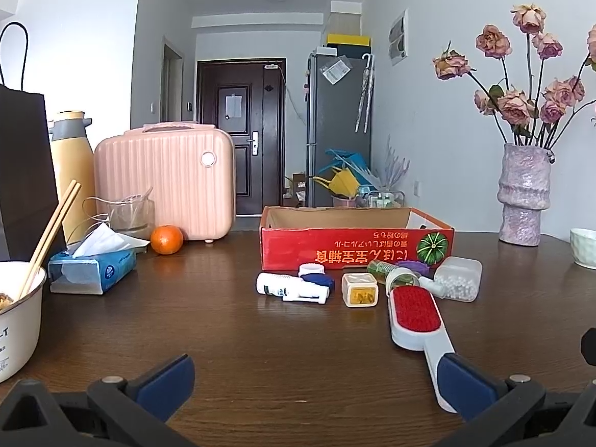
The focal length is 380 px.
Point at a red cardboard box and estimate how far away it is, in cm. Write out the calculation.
Pixel: (337, 239)
Opposite edges: (261, 238), (453, 238)
Size in the image = 453 - 261 = 192 px
True size ~ 32.3 cm
Depth = focal length * true size / size in the image = 380 * 32.3 / 192 = 63.9 cm
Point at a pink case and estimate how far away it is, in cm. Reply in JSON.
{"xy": [187, 160], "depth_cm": 71.2}
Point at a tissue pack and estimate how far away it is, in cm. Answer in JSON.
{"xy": [93, 273], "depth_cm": 48.1}
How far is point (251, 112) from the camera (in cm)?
465.5
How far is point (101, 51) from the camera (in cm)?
233.7
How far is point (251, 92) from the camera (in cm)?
457.1
